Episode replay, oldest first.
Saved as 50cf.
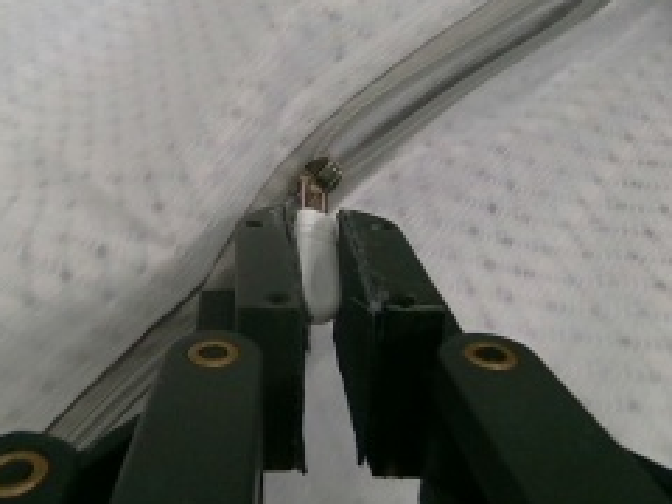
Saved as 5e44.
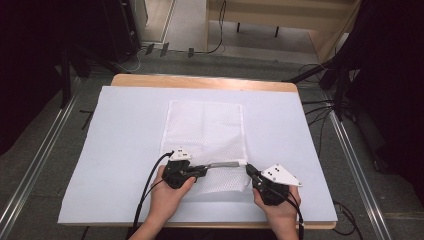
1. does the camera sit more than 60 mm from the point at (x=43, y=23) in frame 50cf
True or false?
True.
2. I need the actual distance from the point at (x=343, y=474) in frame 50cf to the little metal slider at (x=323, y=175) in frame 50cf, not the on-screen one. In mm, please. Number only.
62
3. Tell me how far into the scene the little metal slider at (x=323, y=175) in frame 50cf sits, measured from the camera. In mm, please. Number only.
135
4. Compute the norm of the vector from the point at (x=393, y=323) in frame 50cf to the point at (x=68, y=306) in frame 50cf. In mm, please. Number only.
55
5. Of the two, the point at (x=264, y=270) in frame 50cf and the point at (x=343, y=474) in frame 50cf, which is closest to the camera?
point at (x=264, y=270) in frame 50cf
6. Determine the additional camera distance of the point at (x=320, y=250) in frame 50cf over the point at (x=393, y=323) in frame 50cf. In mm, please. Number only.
27
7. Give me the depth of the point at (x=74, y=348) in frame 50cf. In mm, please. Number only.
97
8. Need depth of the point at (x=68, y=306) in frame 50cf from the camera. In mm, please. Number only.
97
